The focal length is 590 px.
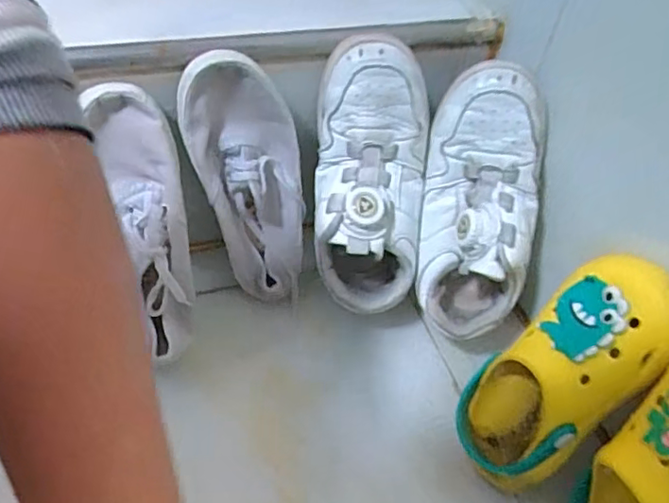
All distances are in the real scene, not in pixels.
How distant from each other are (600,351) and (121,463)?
27.6cm

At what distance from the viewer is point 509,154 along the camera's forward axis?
41.6cm

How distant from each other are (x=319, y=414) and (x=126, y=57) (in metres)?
0.280

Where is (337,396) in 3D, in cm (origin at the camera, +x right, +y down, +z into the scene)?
(0.3, 11.0, 45.0)

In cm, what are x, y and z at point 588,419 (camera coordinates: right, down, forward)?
(15.7, 10.4, 36.8)

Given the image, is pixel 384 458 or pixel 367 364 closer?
pixel 384 458

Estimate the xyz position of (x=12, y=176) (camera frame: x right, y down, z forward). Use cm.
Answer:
(-9.1, -2.1, 16.8)

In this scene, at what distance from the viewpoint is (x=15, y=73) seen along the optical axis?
168mm

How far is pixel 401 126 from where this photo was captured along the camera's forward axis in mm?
429

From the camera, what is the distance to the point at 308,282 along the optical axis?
1.881ft

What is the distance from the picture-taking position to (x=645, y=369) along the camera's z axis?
348 millimetres

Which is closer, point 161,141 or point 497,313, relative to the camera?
point 161,141

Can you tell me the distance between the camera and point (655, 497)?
321mm

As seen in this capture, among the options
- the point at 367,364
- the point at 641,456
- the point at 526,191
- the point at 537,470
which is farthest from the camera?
the point at 367,364

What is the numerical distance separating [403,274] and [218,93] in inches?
7.54

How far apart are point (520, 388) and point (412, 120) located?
20.4 cm

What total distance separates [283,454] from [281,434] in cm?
1.5

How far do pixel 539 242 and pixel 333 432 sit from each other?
0.694ft

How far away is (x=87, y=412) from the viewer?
18.2cm

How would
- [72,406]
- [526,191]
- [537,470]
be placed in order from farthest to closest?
[526,191], [537,470], [72,406]

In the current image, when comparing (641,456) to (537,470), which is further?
(537,470)

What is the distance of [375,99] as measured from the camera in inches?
16.43

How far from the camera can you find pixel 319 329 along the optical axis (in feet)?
1.595
